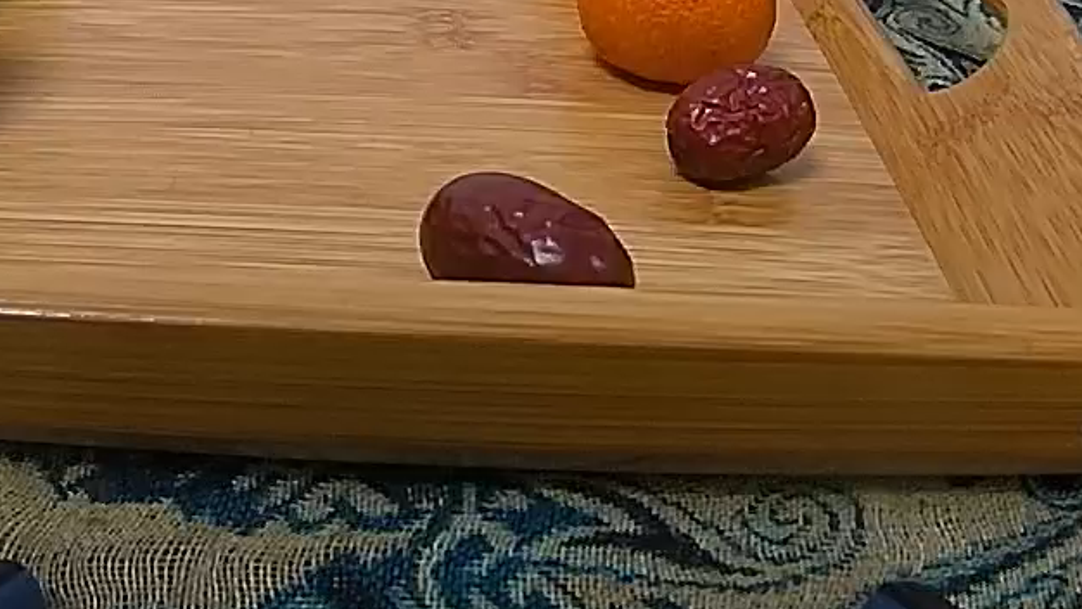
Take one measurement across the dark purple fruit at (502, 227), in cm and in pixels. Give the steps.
Physical size ≈ 2.8 cm
Edges: (421, 224), (614, 233)
Apparent size = √((614 - 421)² + (233 - 224)²) = 193 px
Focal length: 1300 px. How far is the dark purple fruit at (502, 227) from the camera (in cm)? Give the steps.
Depth = focal length · physical size / apparent size = 1300 · 2.8 / 193 = 18.9 cm
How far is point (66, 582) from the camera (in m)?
0.155
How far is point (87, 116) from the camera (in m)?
0.232
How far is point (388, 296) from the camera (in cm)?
15.8
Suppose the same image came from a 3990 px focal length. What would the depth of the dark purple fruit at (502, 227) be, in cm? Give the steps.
Depth = focal length · physical size / apparent size = 3990 · 2.8 / 193 = 57.9 cm
